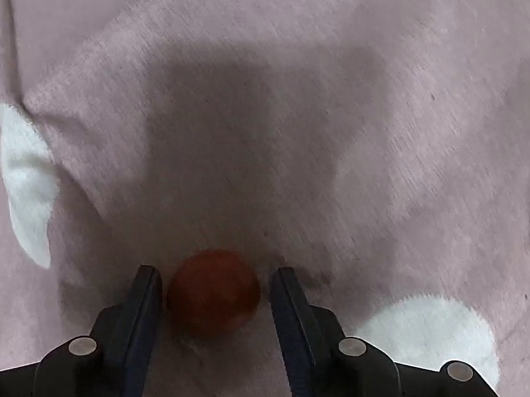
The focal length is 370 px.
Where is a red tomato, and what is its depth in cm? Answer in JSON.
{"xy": [213, 291], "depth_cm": 10.9}
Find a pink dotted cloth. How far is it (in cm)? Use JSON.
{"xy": [279, 42], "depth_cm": 14.1}
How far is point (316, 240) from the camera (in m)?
0.125
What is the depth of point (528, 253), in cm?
10.2
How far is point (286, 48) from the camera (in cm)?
14.0
